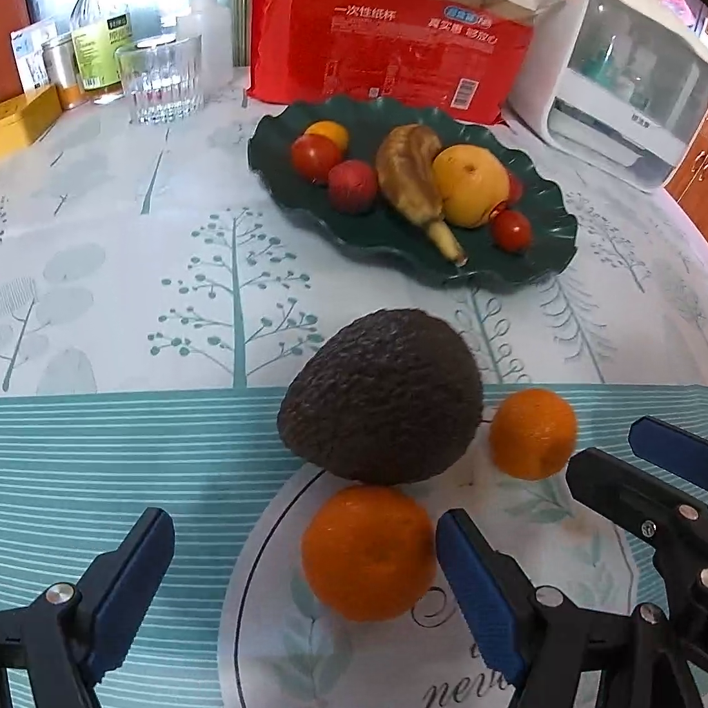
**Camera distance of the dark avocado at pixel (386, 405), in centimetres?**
The dark avocado at pixel (386, 405) sits about 11.6 centimetres away.

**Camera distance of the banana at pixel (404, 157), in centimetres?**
The banana at pixel (404, 157) sits about 18.5 centimetres away.

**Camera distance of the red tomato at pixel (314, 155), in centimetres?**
The red tomato at pixel (314, 155) sits about 21.1 centimetres away.

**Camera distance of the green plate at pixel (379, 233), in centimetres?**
The green plate at pixel (379, 233) sits about 20.7 centimetres away.

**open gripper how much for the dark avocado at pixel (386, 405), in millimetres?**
About 60 millimetres, judging by the image.

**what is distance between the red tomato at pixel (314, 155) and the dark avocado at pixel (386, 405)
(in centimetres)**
About 18.4 centimetres apart.

